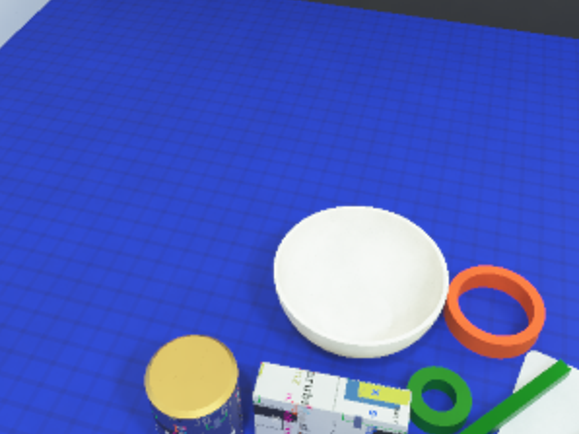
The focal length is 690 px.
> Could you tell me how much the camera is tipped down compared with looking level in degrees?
Around 48°
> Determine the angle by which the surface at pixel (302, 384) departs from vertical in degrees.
Around 90°
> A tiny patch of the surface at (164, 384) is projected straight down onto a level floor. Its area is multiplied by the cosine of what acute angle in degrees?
Around 0°
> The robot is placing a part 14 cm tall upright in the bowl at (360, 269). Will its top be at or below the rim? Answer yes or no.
No
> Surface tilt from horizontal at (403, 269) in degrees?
Around 54°
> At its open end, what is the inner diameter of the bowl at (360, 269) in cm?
Around 16 cm
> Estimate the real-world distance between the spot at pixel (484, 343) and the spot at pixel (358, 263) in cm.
Around 15 cm
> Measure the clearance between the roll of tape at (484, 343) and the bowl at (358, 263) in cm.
Around 2 cm
